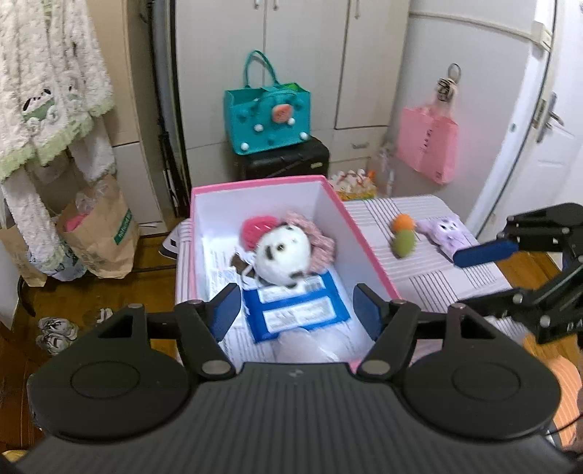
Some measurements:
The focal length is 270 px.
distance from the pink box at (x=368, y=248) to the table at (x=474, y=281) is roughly 277 mm
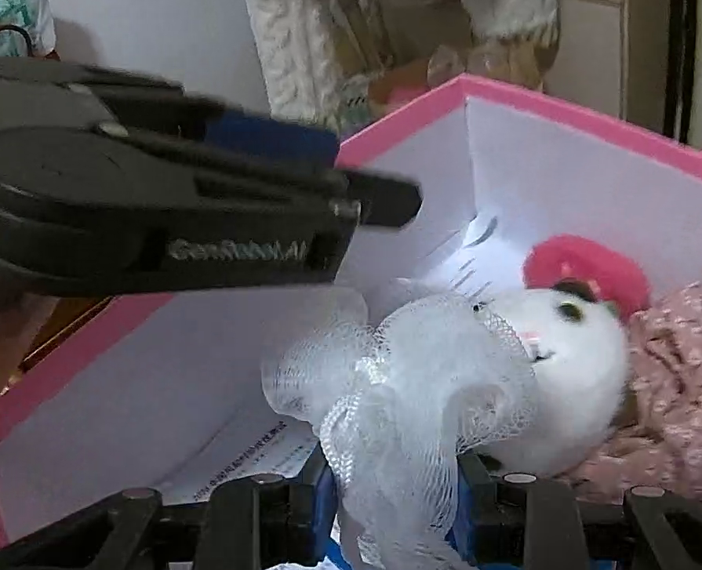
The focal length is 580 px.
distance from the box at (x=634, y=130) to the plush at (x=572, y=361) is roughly 112 mm
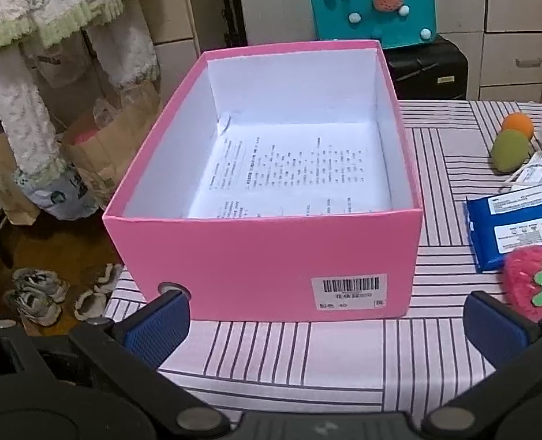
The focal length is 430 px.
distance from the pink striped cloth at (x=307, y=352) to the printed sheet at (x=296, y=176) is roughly 207 mm
